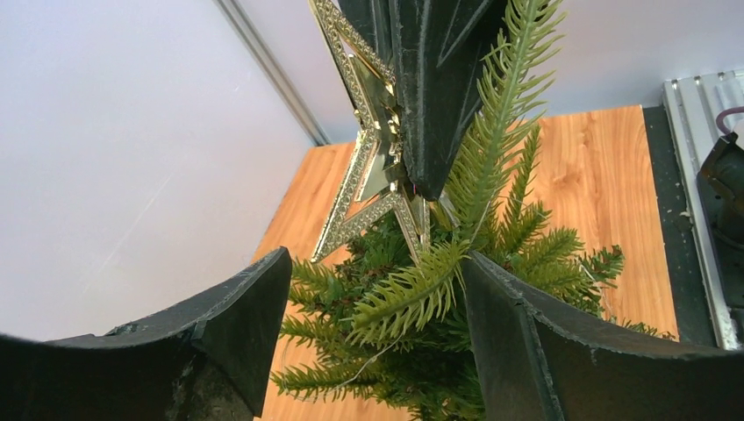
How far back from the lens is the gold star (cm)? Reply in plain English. Roughly 10 cm.
